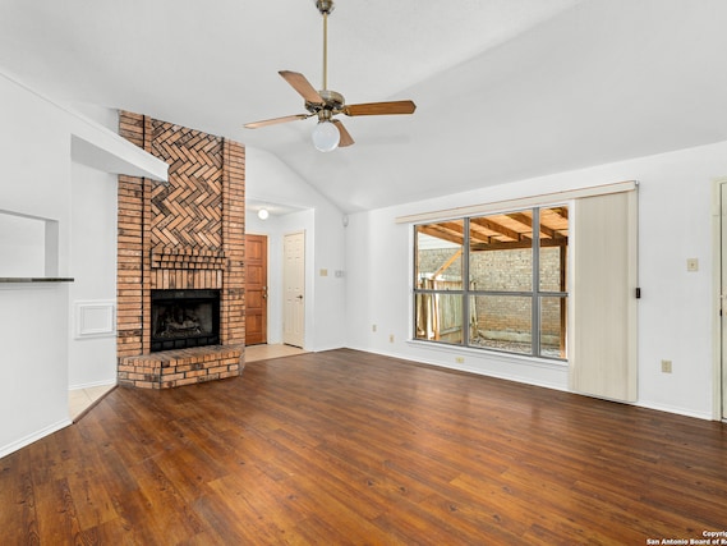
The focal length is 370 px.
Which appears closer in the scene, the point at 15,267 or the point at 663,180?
the point at 15,267

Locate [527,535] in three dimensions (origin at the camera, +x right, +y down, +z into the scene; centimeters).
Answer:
(77, 124, 181)

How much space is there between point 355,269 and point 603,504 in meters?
4.91

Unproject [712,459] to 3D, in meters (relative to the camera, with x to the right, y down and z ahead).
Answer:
(2.37, 1.27, 2.66)

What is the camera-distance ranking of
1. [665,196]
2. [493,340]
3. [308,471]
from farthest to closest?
[493,340], [665,196], [308,471]

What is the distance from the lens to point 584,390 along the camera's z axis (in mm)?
4056

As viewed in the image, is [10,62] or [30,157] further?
[10,62]

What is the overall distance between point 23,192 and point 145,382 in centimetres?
236

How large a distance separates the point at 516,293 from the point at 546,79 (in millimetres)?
2477

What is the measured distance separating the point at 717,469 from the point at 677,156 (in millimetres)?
2655

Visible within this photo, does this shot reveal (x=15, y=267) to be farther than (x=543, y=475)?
Yes

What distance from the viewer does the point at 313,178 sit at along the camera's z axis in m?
5.98

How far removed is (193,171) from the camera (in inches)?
188

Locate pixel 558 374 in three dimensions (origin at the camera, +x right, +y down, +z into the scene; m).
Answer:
(2.18, 1.13, 4.30)

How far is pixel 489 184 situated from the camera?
4.87 meters

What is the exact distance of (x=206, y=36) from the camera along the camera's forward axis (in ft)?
9.52

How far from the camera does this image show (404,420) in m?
3.27

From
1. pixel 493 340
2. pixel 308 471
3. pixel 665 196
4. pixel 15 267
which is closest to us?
pixel 308 471

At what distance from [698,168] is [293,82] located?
144 inches

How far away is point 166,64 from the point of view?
329 centimetres

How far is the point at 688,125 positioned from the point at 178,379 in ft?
18.2

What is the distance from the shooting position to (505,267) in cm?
495

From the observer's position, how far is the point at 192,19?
2710mm
